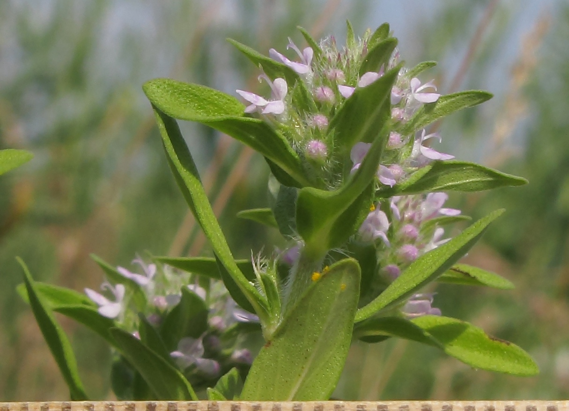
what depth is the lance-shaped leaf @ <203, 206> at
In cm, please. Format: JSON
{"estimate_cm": 5.6}
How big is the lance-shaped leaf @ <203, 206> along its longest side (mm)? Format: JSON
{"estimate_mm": 14}
